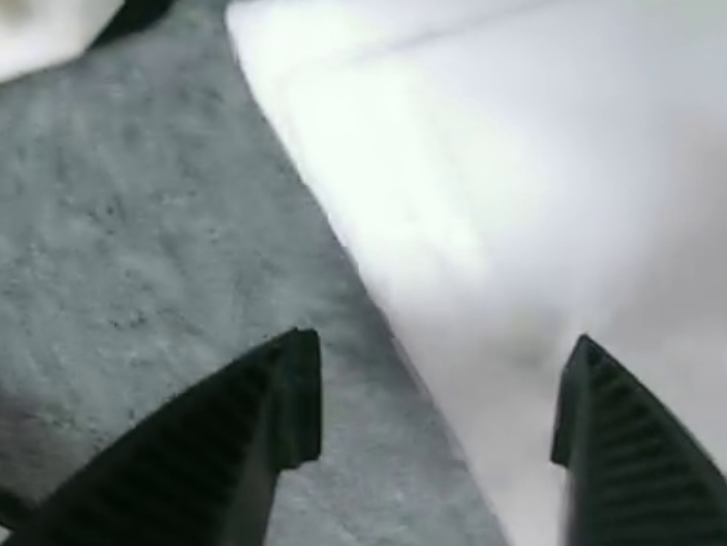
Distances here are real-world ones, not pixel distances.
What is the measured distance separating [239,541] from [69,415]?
88 millimetres

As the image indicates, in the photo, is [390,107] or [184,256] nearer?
[390,107]

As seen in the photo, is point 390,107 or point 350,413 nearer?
point 390,107

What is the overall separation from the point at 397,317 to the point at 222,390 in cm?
3.5

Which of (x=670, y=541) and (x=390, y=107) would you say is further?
(x=390, y=107)

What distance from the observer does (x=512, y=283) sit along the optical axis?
13.1 centimetres

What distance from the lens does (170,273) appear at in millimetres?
141

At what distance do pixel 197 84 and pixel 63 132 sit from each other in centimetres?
2.3

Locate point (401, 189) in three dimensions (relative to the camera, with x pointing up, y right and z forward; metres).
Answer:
(0.012, 0.005, 0.122)

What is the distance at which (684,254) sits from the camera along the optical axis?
0.390 feet

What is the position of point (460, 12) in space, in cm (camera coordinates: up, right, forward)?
(3.1, 1.2, 10.2)

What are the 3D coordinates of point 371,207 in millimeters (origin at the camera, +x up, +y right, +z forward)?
(10, 1, 125)

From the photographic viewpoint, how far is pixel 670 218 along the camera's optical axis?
117mm

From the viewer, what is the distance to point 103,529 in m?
0.091

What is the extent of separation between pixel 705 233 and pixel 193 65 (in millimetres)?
73

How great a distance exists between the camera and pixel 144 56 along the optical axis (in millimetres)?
112

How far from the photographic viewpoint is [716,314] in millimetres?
122

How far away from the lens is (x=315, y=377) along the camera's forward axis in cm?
12.6

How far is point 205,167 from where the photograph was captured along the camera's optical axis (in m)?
0.124

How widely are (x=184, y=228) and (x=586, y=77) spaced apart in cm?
6.4

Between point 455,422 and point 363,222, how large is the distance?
48 millimetres

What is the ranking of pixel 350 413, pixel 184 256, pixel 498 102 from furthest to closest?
pixel 350 413 → pixel 184 256 → pixel 498 102

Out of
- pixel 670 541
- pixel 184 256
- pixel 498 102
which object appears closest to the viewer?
pixel 670 541
